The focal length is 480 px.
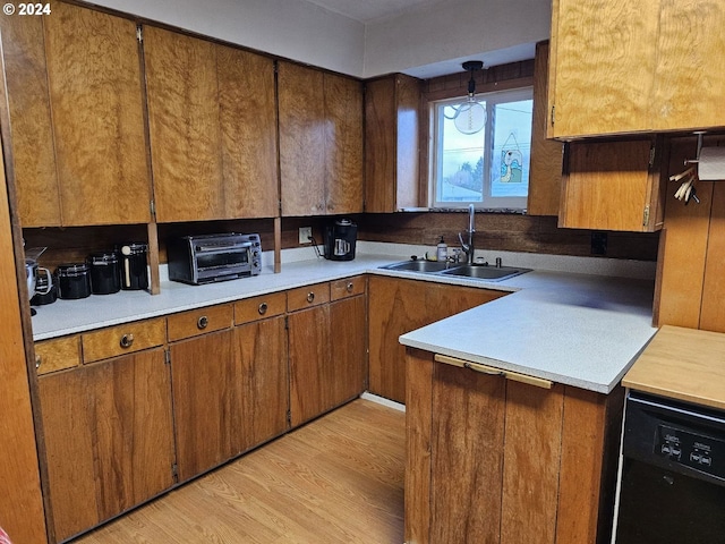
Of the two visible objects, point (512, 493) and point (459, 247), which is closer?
point (512, 493)

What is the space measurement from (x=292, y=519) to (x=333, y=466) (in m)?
0.42

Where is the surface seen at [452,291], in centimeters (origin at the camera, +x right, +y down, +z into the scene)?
(51, 11, 270)

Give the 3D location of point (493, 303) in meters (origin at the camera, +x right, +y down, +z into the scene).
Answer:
(0.57, 0.14, 2.10)

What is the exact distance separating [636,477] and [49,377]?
6.37ft

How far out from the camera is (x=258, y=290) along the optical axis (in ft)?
8.01

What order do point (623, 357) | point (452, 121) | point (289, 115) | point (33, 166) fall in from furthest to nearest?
point (452, 121) → point (289, 115) → point (33, 166) → point (623, 357)

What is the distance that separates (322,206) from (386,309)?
801mm

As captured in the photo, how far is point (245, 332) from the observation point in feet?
7.90

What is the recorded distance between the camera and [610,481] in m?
1.41

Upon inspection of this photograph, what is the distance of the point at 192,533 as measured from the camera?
1970mm

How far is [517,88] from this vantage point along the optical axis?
3.03m

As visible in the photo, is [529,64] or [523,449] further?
[529,64]

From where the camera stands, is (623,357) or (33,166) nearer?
(623,357)

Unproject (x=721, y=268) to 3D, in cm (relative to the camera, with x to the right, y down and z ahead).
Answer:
(122, -1, 163)

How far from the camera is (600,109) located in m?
1.50

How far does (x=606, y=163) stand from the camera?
1.62 m

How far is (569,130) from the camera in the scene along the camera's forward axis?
1557mm

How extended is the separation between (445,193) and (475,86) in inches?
29.3

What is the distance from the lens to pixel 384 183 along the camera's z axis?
335cm

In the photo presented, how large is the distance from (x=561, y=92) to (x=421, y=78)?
1.99 metres

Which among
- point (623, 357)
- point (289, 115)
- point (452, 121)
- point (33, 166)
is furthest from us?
point (452, 121)

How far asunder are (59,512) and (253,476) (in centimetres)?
82
